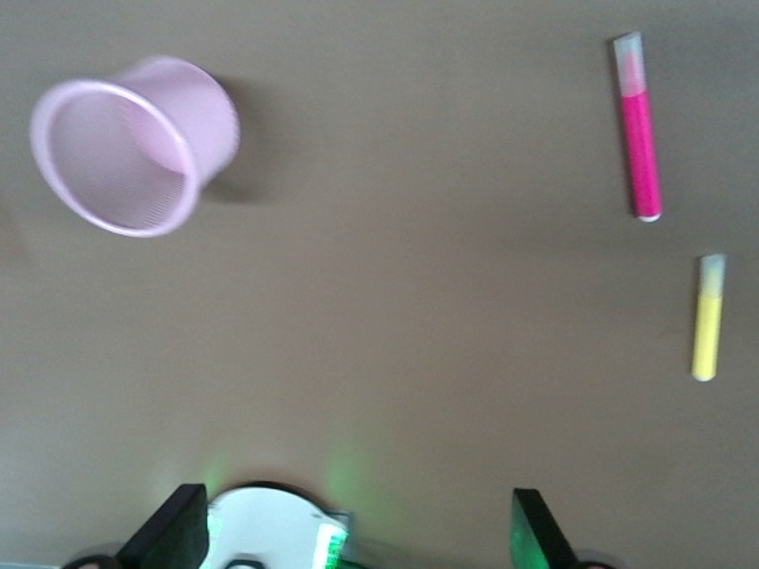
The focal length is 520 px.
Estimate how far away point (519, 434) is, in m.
0.537
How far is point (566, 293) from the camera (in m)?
0.435
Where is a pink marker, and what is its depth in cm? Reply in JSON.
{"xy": [629, 45], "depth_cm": 32.2}
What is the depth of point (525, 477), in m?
0.578
